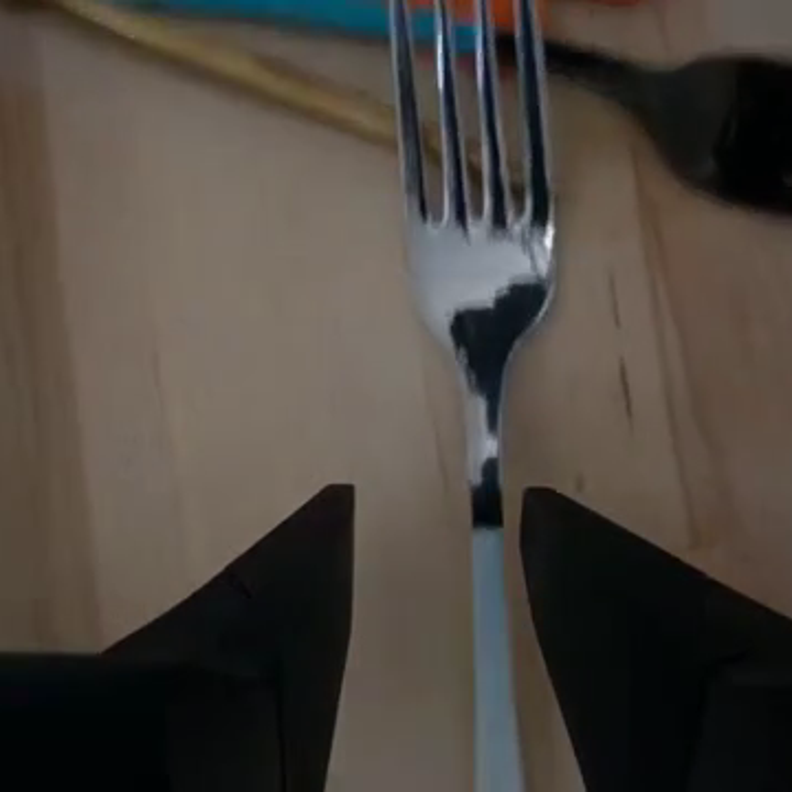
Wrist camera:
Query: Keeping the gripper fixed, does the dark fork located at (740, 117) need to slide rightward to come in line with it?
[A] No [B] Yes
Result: A
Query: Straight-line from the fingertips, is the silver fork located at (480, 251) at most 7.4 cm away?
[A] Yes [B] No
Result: A
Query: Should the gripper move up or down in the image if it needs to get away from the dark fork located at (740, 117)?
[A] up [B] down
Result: B
